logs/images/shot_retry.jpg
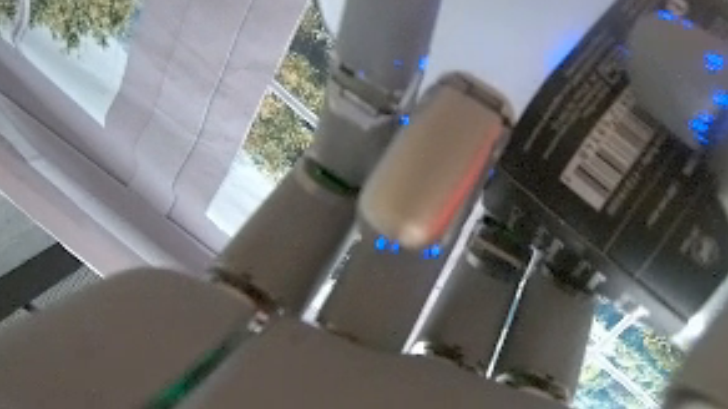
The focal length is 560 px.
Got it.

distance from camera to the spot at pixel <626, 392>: 585 millimetres
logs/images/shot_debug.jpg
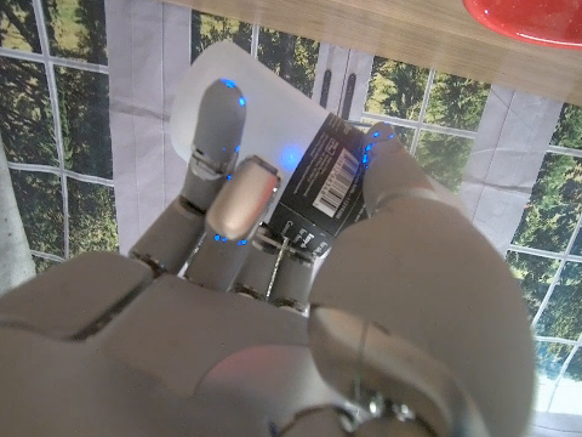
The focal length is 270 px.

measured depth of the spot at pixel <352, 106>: 525 millimetres
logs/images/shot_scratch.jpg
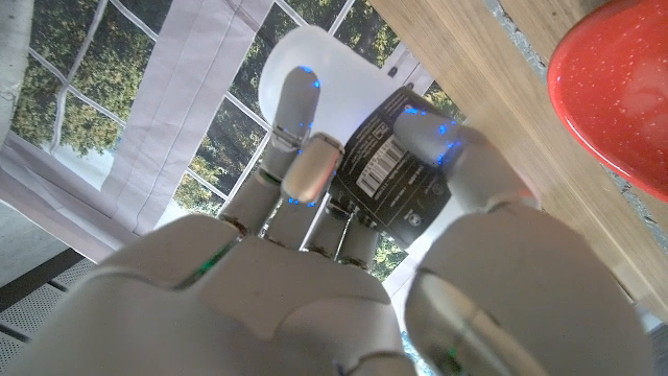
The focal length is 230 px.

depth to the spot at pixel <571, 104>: 174 millimetres
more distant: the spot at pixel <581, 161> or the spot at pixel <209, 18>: the spot at pixel <209, 18>
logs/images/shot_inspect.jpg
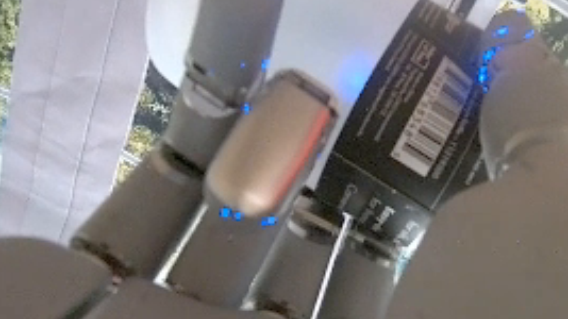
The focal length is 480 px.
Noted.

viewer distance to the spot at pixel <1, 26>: 635 millimetres
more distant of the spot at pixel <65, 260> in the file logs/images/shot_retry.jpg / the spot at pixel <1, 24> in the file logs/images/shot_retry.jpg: the spot at pixel <65, 260> in the file logs/images/shot_retry.jpg
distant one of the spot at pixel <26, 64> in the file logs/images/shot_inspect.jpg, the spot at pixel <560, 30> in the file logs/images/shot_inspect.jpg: the spot at pixel <26, 64> in the file logs/images/shot_inspect.jpg
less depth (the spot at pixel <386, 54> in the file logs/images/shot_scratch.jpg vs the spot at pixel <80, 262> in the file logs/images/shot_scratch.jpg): the spot at pixel <386, 54> in the file logs/images/shot_scratch.jpg
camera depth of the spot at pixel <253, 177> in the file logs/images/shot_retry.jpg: 708 millimetres
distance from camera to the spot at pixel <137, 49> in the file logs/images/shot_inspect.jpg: 607 millimetres
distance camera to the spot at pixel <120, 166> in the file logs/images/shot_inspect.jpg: 673 millimetres
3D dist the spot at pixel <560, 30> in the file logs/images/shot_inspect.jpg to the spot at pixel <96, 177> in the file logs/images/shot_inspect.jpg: 603 millimetres
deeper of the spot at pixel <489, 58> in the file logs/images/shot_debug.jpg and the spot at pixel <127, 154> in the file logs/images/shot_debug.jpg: the spot at pixel <127, 154> in the file logs/images/shot_debug.jpg
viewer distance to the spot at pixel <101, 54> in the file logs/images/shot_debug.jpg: 507 millimetres
